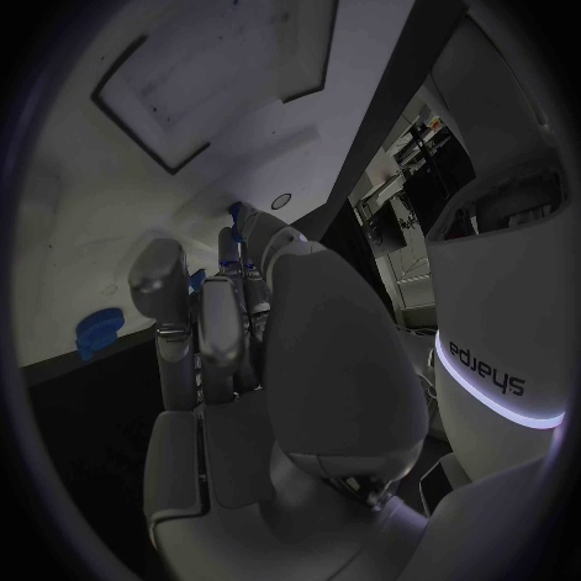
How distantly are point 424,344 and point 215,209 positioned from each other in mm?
502

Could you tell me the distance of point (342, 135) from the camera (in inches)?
4.44

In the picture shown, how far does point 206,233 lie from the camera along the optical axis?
126 millimetres

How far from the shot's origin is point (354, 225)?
4.164 feet

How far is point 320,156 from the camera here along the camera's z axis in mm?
127

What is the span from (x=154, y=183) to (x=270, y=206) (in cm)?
10.7

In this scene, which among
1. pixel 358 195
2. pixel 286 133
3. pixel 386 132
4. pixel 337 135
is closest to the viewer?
pixel 286 133

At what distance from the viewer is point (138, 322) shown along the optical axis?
7.68 inches

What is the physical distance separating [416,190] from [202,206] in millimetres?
1156

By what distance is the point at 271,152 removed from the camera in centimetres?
9.2

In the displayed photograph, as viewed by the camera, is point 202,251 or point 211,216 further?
point 202,251

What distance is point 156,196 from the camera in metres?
0.065

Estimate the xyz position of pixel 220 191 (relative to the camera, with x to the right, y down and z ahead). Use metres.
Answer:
(-0.045, -0.051, 0.095)

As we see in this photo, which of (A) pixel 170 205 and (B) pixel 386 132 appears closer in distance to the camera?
(A) pixel 170 205

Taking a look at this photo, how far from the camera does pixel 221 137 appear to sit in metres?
0.063

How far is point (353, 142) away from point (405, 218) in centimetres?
290.2

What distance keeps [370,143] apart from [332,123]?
0.082 m

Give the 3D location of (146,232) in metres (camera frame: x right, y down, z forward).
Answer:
(-0.091, -0.029, 0.079)

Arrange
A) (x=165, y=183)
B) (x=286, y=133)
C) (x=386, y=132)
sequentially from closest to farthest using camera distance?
(x=165, y=183) < (x=286, y=133) < (x=386, y=132)

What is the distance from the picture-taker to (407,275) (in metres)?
2.784

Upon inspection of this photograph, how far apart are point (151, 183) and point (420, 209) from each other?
3.909 feet

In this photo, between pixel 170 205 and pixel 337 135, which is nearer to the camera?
pixel 170 205

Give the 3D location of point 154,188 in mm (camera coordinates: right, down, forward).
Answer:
(-68, -41, 61)
